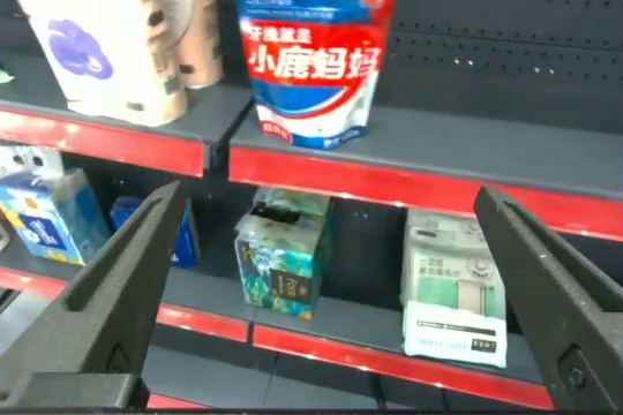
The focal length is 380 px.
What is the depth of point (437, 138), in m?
0.459
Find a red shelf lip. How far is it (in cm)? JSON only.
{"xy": [141, 149], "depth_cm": 45.2}
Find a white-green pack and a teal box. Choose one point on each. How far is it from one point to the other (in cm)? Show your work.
White-green pack: pixel (455, 326), depth ≈ 65.5 cm
Teal box: pixel (49, 206), depth ≈ 66.3 cm
Gap across the image ≈ 73.6 cm
Depth gap = 66.3 - 65.5 = 0.8 cm
Total distance = √(gap across the image² + depth gap²) = √(73.6² + 0.8²) = 73.6 cm
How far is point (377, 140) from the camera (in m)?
0.453
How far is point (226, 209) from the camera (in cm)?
86.1
